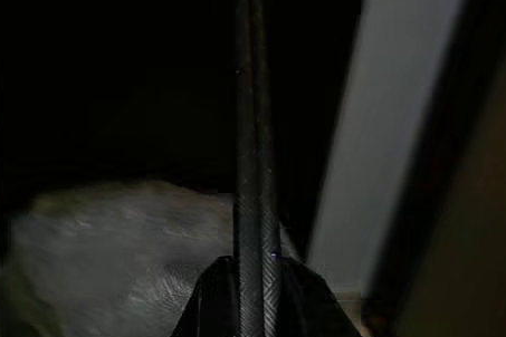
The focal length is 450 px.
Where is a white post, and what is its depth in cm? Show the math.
Pixel: (379, 111)
Edges: (343, 96), (425, 123)
Span in pixels = √((425 - 343)² + (123 - 96)²) = 86 px
True span ≈ 17.0 cm
Depth = focal length × true span / span in pixels = 450 × 17.0 / 86 = 89.0 cm
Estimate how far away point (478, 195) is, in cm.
84.5
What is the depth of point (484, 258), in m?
0.844
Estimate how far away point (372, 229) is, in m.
0.999
